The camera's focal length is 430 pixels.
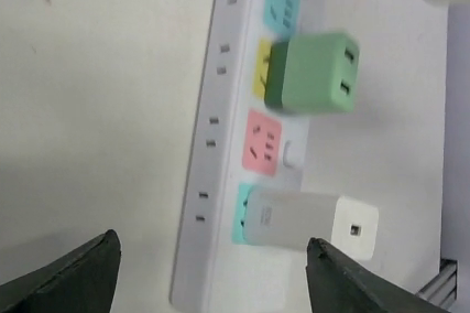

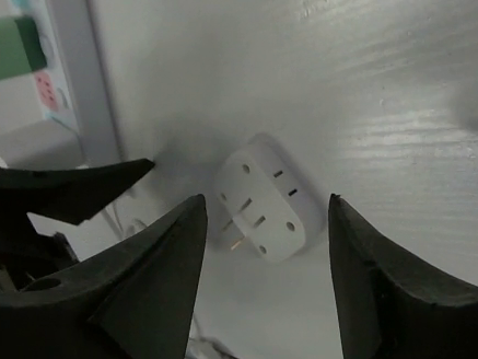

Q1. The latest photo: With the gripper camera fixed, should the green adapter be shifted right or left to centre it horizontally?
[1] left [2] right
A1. 2

